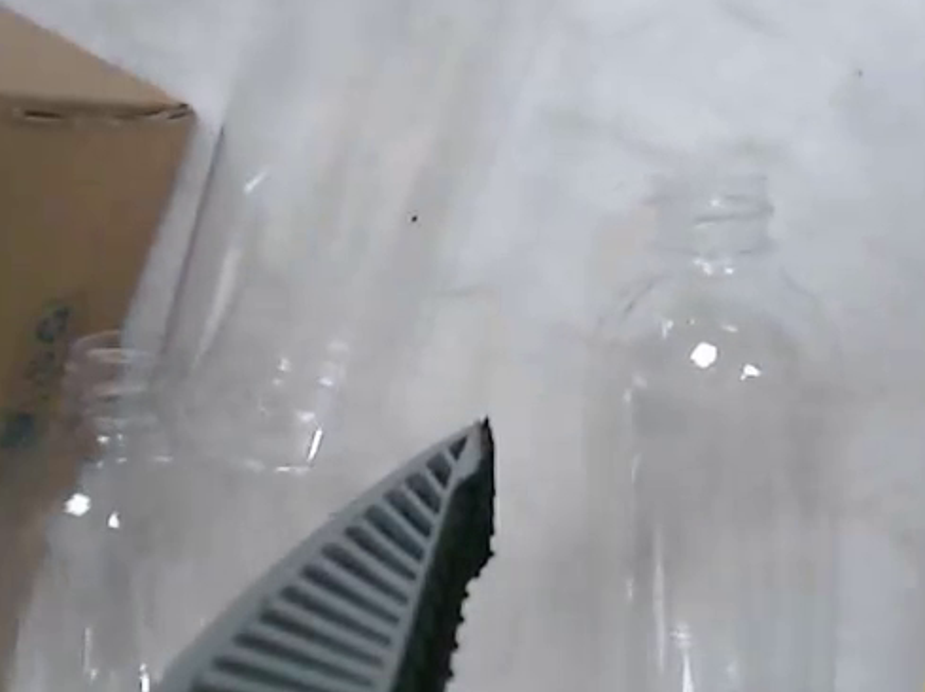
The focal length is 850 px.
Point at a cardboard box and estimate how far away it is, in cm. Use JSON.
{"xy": [67, 146], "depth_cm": 14.4}
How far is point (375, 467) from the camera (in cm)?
18.3
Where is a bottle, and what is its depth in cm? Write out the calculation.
Location: (710, 418)
Endpoints: (591, 467), (825, 460)
Span in the image = √((825 − 591)² + (467 − 460)²) = 234 px
Physical span ≈ 4.6 cm
Depth = focal length × physical span / span in the image = 850 × 4.6 / 234 = 16.7 cm
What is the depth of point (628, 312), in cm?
16.6
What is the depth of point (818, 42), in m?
0.150
